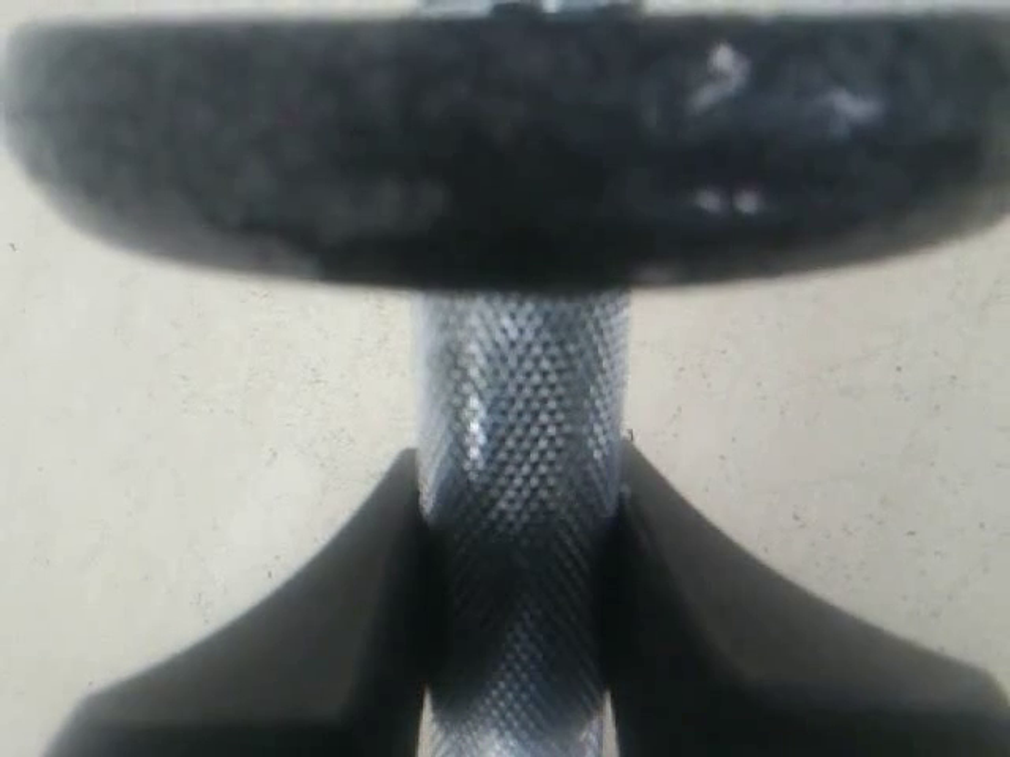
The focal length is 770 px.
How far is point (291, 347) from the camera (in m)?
0.270
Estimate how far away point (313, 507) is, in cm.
24.6
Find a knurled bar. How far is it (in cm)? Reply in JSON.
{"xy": [521, 442], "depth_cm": 9.0}
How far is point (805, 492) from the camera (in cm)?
18.8
